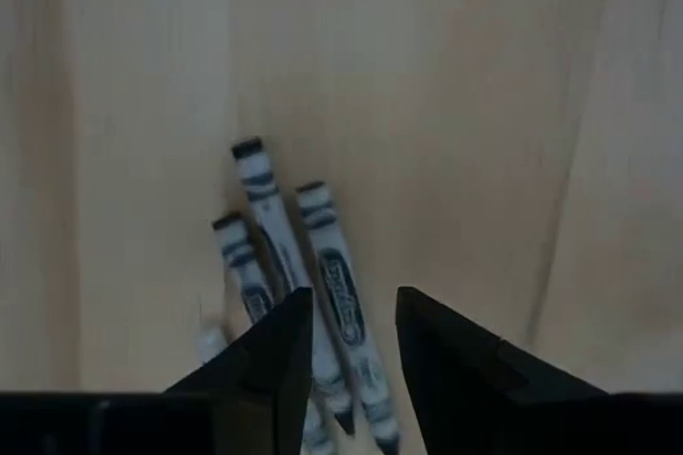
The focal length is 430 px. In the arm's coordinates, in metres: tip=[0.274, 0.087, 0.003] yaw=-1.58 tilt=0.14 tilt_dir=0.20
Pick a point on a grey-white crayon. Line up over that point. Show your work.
Grey-white crayon: at (327, 236)
Going straight down, the gripper lands at: (356, 288)
Gap right in the picture: about -0.008 m
Gap up in the picture: about 0.015 m
Picture right, in the arm's axes = (cos(yaw), sin(yaw)) = (cos(-1.58), sin(-1.58)) = (-0.009, -1.000)
Picture up, in the arm's axes = (-sin(yaw), cos(yaw)) = (1.000, -0.009)
Move = gap right * picture right + gap up * picture up = -0.008 * (-0.009, -1.000) + 0.015 * (1.000, -0.009) = (0.015, 0.008) m
Goal = tip + move = (0.274, 0.087) + (0.015, 0.008) = (0.289, 0.095) m
Distance to move = sqrt(0.015^2 + 0.008^2) = 0.017 m
Lined up before the move (within 0.02 m)? 0.017 < 0.02, so yes
